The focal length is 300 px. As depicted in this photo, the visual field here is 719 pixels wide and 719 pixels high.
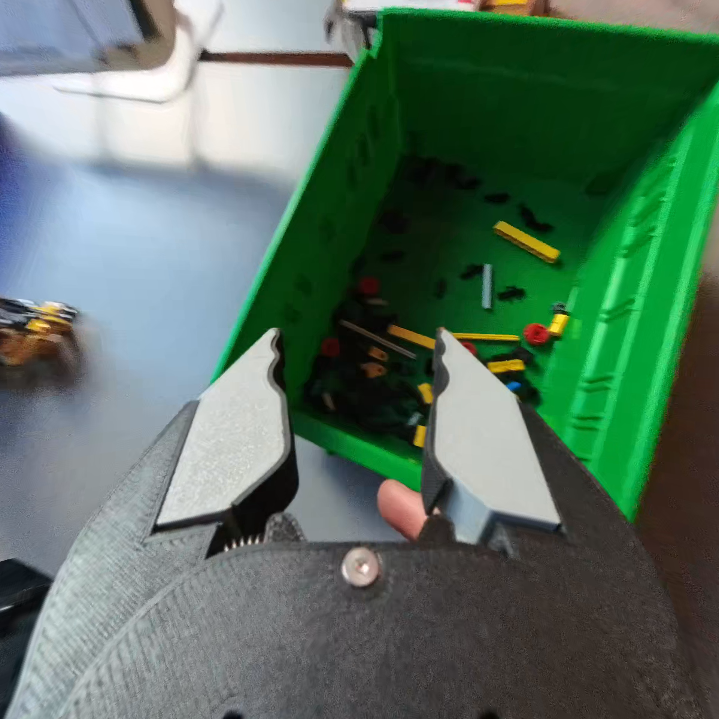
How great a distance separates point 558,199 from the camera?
0.26 metres

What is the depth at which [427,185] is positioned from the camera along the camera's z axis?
0.28 m

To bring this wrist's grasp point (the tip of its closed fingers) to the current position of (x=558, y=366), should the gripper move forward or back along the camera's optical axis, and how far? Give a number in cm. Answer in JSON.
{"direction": "forward", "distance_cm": 7.1}

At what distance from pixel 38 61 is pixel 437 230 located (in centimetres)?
43.5

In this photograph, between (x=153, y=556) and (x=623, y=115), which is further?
(x=623, y=115)

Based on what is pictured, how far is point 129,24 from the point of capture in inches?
10.71

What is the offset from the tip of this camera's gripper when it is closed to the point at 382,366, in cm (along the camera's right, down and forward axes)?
(2.0, 2.0, 10.3)

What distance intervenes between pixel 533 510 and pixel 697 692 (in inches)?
10.78

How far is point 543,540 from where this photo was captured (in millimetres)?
58

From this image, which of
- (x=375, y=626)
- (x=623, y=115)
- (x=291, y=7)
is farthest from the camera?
(x=291, y=7)

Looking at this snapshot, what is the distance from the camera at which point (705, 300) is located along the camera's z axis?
229mm

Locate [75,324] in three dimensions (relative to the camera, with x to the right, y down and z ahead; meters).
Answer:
(-0.312, -0.038, 0.331)

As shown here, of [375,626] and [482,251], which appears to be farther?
[482,251]

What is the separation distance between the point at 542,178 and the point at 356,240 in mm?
171

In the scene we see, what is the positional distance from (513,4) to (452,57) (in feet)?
0.39

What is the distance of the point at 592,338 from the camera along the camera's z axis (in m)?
0.19

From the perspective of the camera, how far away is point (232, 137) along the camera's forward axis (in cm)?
34.0

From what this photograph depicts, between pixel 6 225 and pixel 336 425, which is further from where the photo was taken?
pixel 6 225

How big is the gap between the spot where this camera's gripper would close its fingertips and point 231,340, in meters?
0.08

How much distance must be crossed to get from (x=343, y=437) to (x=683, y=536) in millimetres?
239

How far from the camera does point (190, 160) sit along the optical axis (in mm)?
344

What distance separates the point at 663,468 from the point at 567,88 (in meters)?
0.27

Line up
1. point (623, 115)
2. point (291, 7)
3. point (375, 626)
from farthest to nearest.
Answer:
1. point (291, 7)
2. point (623, 115)
3. point (375, 626)

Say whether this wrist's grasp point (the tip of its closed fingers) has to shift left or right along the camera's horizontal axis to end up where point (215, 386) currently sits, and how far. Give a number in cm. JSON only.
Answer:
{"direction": "left", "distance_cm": 4.5}

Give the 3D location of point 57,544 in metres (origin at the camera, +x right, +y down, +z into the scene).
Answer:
(-0.286, 0.176, 0.286)

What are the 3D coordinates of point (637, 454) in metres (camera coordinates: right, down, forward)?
(0.120, 0.041, 0.131)

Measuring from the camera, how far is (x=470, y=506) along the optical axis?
6.4cm
